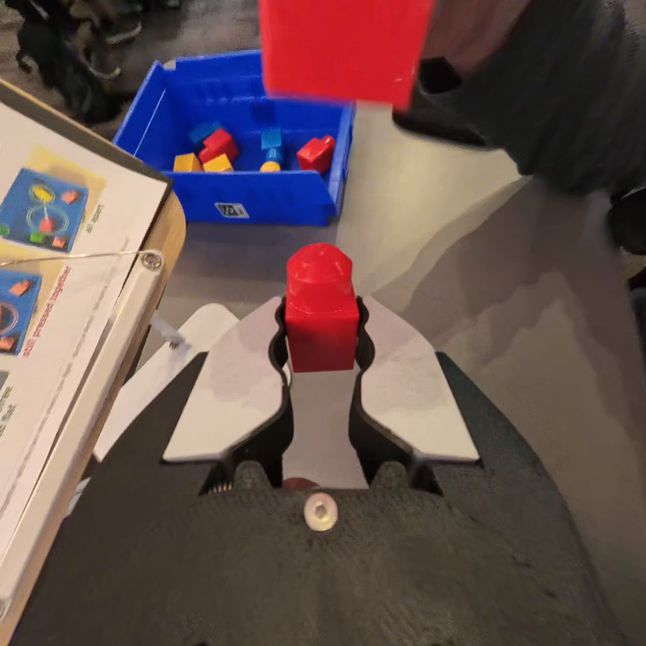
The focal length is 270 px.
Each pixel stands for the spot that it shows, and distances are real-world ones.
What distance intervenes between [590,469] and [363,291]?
279 mm

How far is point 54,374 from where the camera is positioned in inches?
6.00

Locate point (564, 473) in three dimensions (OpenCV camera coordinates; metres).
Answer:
(0.225, 0.141, 0.253)

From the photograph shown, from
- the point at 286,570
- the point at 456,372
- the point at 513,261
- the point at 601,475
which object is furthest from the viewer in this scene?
the point at 513,261

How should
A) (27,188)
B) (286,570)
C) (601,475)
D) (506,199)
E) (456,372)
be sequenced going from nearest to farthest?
1. (286,570)
2. (456,372)
3. (27,188)
4. (601,475)
5. (506,199)

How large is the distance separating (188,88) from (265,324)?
1.674 feet

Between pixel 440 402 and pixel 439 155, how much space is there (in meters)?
0.435

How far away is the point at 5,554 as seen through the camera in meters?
0.129

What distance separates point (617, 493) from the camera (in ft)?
0.797

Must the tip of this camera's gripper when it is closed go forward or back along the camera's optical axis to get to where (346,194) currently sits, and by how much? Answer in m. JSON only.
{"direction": "forward", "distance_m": 0.253}

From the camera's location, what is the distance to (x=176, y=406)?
7.3 cm

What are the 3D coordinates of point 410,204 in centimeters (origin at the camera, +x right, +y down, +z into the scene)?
(12.1, -16.3, 37.3)

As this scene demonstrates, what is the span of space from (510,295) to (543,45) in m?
0.216

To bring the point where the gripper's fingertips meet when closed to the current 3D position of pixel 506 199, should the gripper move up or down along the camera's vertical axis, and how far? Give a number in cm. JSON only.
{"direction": "up", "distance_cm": 15.1}

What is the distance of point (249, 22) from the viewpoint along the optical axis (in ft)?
6.264

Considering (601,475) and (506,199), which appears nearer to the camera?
(601,475)

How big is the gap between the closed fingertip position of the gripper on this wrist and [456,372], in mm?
76

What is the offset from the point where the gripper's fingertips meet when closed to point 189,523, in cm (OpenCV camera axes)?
(-2.3, 4.6, -9.5)

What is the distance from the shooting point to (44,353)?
15.3cm

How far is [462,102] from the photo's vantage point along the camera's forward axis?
8.03 inches

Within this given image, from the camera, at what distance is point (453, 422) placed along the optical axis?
6.9 centimetres

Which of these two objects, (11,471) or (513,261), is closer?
(11,471)

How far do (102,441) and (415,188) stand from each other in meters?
0.518

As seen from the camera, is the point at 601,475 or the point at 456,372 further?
the point at 601,475

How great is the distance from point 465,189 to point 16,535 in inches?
19.84

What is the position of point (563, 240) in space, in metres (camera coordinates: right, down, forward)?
(0.289, -0.099, 0.325)

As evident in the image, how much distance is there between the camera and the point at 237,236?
40.0cm
